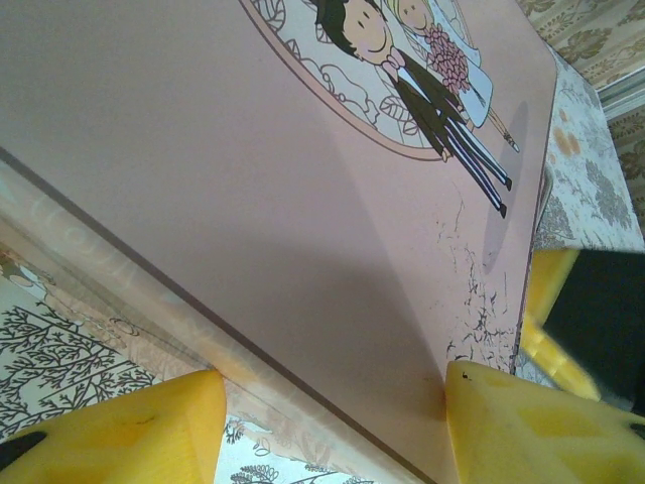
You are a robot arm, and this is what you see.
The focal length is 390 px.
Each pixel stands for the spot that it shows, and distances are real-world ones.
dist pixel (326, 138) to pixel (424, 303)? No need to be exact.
around 2 inches

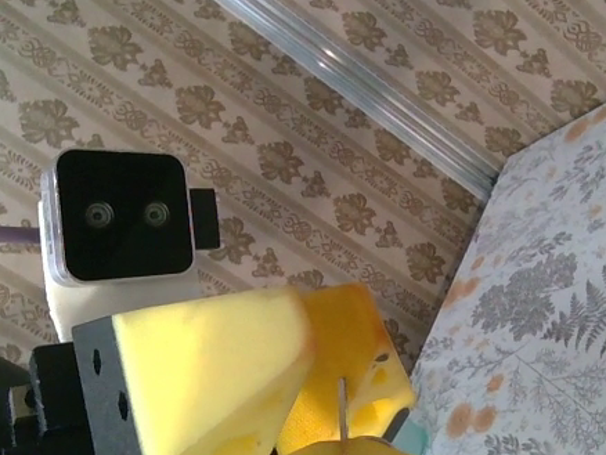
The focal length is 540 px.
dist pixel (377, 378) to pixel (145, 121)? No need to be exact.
around 28 inches

